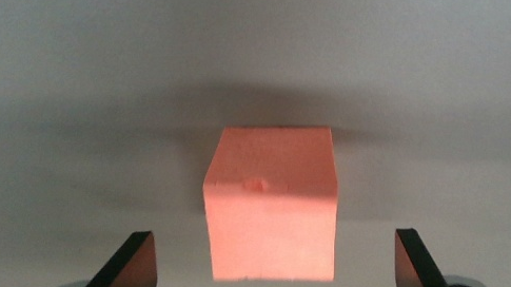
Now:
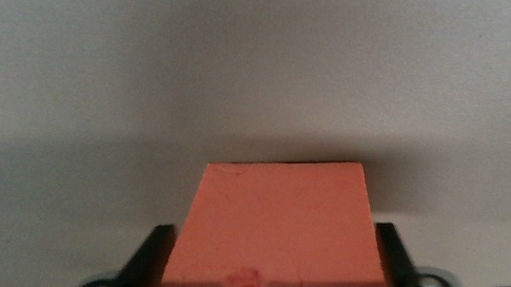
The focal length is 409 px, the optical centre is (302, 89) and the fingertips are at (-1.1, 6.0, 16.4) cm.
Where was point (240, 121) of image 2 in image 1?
[245, 82]
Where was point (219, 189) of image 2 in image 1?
[233, 141]
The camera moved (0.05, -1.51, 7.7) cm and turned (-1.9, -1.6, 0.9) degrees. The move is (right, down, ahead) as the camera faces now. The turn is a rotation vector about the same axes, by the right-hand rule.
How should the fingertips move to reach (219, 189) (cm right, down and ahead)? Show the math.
Same point in image 1: (233, 141)
Lens distortion: small
Without the rotation = (233, 141) rotated by (1.9, 1.6, -0.9) degrees = (246, 128)
Parallax in y = 128 - 189 = -61 px
Pixels from centre = 128 - 89 = 39 px
Depth = (focal length * move down - pixels from centre * move ahead) / parallax = (409 * (-1.51) - 39 * 7.7) / (-61) = (-617.59 - 300.3) / (-61) = -917.89 / (-61) = 15.0 cm
Right of the camera = (x - centre x) * depth / focal length = (219 - 302) * 15.0 / 409 = -3.0 cm
Down from the camera = (y - centre y) * depth / focal length = (189 - 89) * 15.0 / 409 = 3.7 cm
Offset = (right, down, depth) - fingertips = (-3.0, 3.7, 15.0) - (-1.1, 6.0, 16.4) = (-1.9, -2.3, -1.4) cm
Between the fingers? no
